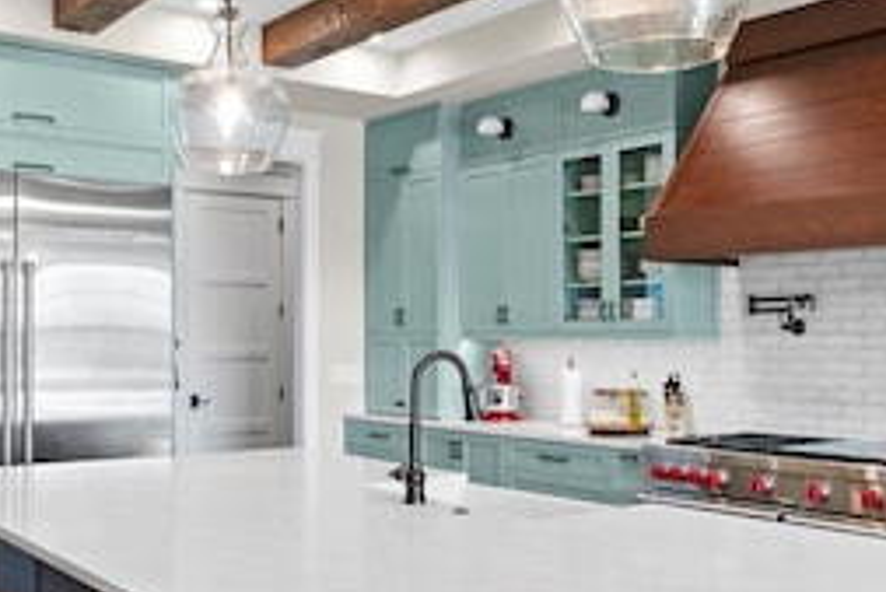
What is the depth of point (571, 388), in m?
6.039
